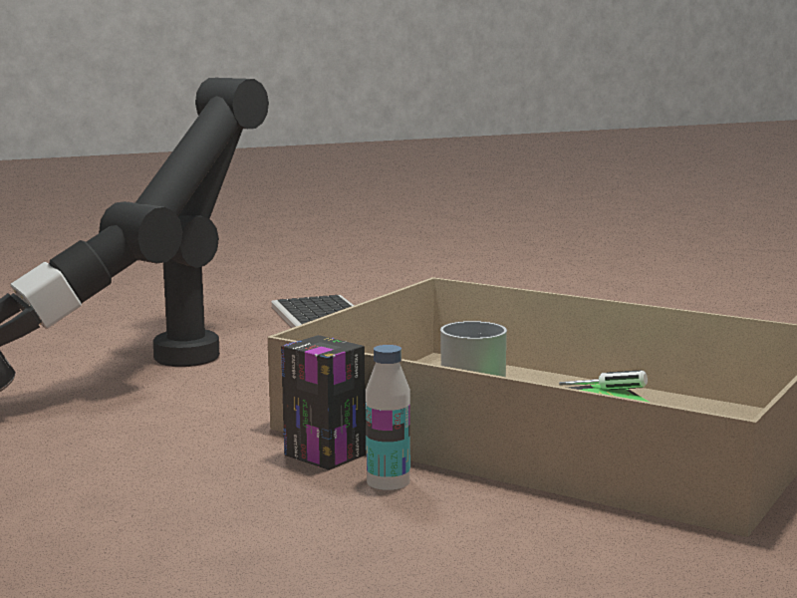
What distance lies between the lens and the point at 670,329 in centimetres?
156.6

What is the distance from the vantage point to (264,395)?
5.222 ft

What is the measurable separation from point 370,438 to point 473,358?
0.876 ft

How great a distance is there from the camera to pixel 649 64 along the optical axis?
5.483 m

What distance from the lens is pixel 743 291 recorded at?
86.03 inches

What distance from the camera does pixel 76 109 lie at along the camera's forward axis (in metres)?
4.426

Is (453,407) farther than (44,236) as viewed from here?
No

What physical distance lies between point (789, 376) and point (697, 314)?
0.461 ft

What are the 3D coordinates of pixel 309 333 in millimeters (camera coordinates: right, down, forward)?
(-115, 44, 1497)

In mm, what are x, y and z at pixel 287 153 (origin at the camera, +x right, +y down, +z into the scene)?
(-432, -564, 4509)

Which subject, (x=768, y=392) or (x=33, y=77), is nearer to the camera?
(x=768, y=392)

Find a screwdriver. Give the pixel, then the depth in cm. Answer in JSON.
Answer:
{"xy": [615, 380], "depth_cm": 148.7}

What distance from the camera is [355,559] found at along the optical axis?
1.103m

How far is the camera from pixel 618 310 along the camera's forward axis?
1.602 metres

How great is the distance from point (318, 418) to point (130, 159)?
3.223 meters

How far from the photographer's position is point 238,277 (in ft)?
7.634

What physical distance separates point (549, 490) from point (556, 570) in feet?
0.607
